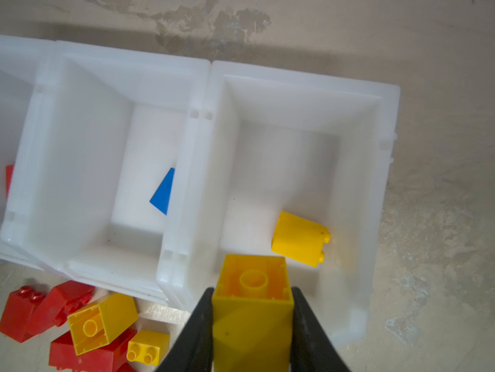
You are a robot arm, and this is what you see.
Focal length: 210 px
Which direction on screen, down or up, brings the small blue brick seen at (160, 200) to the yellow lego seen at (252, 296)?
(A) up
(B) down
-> (B)
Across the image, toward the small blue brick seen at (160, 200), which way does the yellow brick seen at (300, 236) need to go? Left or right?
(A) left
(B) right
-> (A)
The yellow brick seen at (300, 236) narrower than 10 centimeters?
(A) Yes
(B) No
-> (A)
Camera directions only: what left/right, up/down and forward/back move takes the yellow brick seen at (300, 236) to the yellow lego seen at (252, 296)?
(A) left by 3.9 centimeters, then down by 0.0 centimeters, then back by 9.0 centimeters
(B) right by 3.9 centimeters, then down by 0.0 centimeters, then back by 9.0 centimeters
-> (A)
